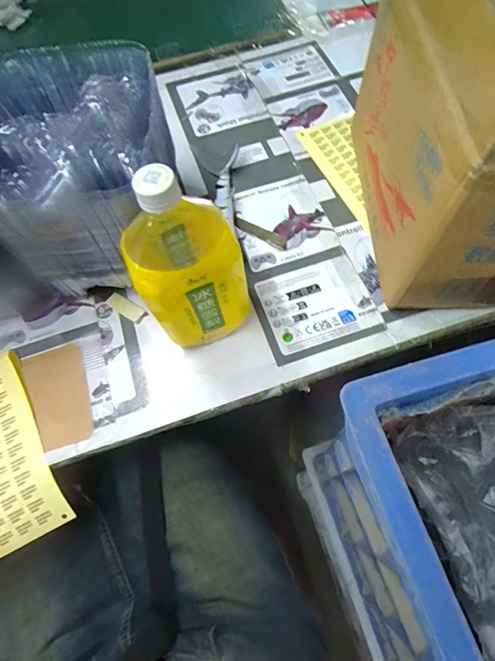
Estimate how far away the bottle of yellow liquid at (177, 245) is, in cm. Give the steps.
Edge pixels: (135, 171), (226, 336)
True size ≈ 17.1 cm
Apparent size = √((226 - 135)² + (336 - 171)²) = 188 px
Focal length ≈ 380 px
Depth = focal length · true size / apparent size = 380 · 17.1 / 188 = 34.6 cm
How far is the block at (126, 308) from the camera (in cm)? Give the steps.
Edge pixels: (108, 297), (142, 319)
True size ≈ 4.8 cm
Apparent size = √((142 - 108)² + (319 - 297)²) = 40 px
Depth = focal length · true size / apparent size = 380 · 4.8 / 40 = 45.6 cm
